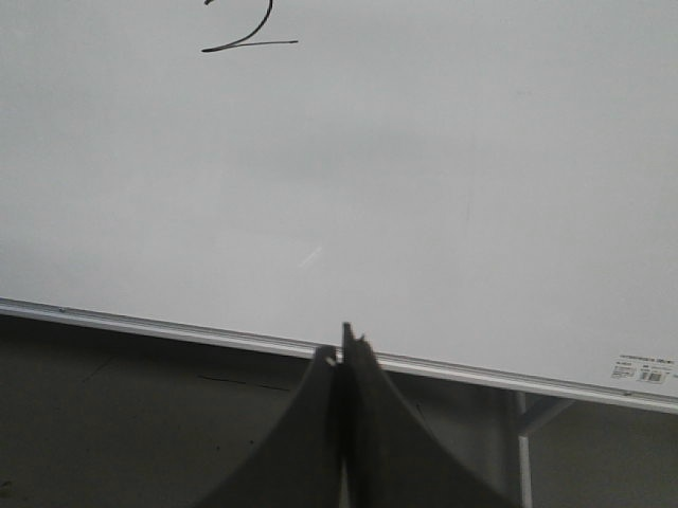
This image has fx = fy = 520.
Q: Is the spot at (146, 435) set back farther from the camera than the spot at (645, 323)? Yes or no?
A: Yes.
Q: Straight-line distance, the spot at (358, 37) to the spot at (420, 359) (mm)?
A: 282
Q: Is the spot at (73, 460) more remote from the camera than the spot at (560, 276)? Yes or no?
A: Yes.
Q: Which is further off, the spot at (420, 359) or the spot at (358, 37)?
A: spot at (420, 359)
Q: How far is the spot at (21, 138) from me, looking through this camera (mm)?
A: 427
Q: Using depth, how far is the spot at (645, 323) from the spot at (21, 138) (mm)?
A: 534
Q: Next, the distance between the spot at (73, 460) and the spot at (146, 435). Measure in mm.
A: 145
